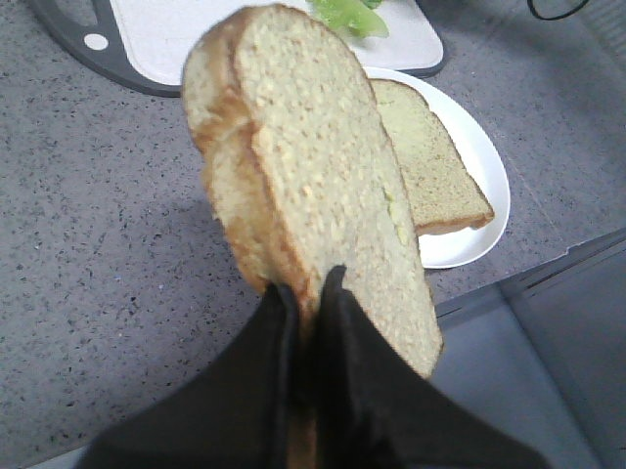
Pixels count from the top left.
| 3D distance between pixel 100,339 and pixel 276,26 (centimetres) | 20 |
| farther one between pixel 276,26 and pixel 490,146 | pixel 490,146 |
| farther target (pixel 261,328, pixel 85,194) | pixel 85,194 |
